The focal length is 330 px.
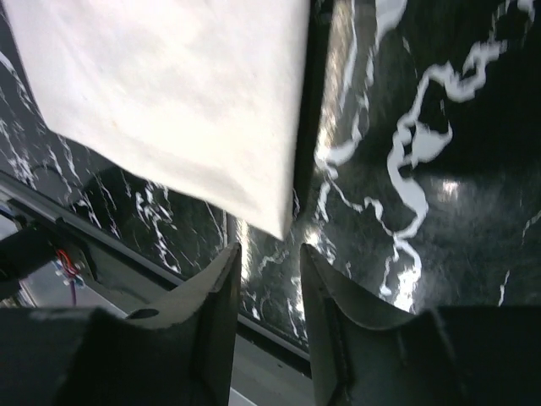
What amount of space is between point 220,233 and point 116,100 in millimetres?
123

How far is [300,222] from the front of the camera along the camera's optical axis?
217 mm

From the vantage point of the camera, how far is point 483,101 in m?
0.13

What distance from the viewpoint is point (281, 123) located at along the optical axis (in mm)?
167

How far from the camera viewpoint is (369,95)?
0.503 feet

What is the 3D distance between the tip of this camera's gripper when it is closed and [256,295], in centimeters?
14.9

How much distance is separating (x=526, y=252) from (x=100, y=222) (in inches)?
15.71

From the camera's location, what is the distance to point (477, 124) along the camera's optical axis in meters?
0.14

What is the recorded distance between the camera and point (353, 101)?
0.16 metres

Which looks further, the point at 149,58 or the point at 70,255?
the point at 70,255

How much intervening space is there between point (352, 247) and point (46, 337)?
0.19m

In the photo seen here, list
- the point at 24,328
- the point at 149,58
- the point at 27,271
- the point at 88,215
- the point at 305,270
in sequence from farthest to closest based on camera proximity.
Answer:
the point at 27,271
the point at 88,215
the point at 149,58
the point at 305,270
the point at 24,328

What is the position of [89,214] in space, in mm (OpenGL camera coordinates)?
(-221, -9, -393)

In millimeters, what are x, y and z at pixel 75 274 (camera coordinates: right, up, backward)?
(-312, -107, -517)

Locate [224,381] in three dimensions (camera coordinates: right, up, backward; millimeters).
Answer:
(-14, -49, -91)

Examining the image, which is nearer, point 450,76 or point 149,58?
point 450,76

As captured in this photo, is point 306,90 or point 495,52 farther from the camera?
point 306,90

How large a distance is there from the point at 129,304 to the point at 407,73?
458 mm

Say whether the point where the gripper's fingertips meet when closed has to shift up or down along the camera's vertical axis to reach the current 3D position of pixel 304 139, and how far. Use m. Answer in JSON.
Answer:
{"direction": "up", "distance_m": 0.057}

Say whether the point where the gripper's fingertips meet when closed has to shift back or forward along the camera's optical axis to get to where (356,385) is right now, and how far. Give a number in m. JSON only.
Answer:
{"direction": "back", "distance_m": 0.091}

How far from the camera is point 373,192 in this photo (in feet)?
0.58

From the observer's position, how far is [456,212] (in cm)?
15.8

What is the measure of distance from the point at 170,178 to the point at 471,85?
0.18m

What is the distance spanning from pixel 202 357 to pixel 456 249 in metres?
0.15

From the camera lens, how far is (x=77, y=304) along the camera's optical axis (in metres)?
0.61

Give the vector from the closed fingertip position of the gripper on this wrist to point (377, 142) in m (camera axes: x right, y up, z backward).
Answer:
(0.053, 0.051, -0.014)

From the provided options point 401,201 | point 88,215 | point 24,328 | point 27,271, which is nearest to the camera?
point 24,328
